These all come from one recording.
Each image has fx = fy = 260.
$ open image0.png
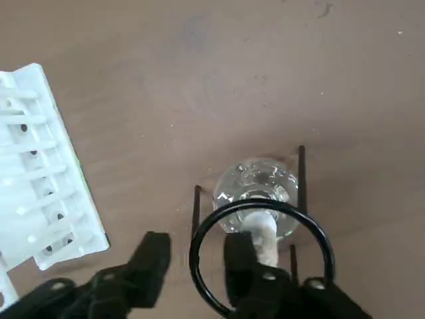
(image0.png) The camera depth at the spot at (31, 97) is 27.8 cm.
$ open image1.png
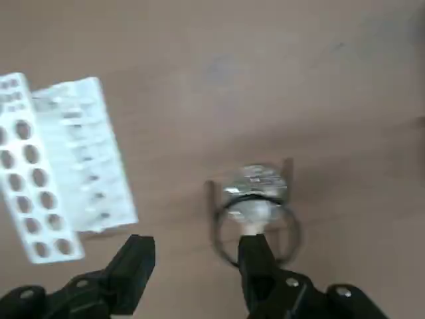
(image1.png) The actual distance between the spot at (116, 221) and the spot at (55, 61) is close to 24.6 cm.
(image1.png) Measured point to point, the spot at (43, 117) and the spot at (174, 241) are 24.3 cm apart.
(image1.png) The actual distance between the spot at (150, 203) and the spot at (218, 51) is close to 23.5 cm.
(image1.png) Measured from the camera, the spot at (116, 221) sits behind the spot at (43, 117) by 8.7 cm.
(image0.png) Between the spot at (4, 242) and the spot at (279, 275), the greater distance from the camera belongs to the spot at (4, 242).
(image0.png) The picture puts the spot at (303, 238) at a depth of 26.3 cm.
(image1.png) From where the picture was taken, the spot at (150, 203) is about 38.6 cm away.
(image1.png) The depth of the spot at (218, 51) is 32.9 cm.
